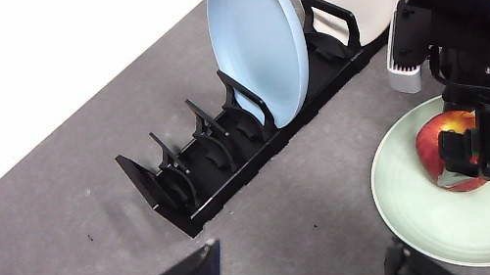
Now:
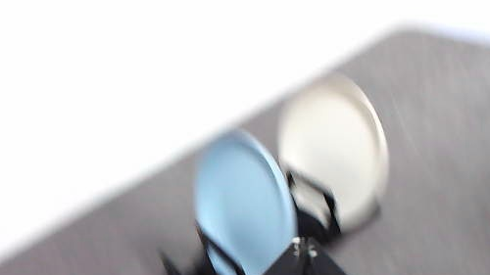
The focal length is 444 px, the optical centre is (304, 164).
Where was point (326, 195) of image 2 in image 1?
[347, 20]
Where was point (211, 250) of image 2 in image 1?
[236, 92]
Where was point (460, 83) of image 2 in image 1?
out of view
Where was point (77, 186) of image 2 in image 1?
[100, 49]
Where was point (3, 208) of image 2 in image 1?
[36, 80]
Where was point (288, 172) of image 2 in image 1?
out of view
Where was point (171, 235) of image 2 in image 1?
[198, 85]
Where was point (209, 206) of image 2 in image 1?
[224, 48]
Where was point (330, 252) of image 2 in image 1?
[356, 80]
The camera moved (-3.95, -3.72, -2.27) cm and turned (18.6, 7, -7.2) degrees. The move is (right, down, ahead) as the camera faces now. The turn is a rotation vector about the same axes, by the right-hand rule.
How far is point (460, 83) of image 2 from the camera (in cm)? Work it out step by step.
Same point in image 1: out of view, so can't triangulate
Depth by eye ~ 90.0 cm
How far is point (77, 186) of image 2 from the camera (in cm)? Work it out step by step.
Same point in image 1: (100, 49)
Lens distortion: small
With the camera's turn undone = (100, 49) rotated by (-18.6, -7, 7.2) degrees = (48, 164)
Parallax in x = 48 - 77 = -29 px
Pixels from centre = 48 - 304 = -256 px
Depth = (focal length * move right - pixels from centre * move ahead) / parallax = (444 * (-3.95) - (-256) * (-2.27)) / (-29) = (-1753.8 - 581.12) / (-29) = -2334.92 / (-29) = 80.5 cm
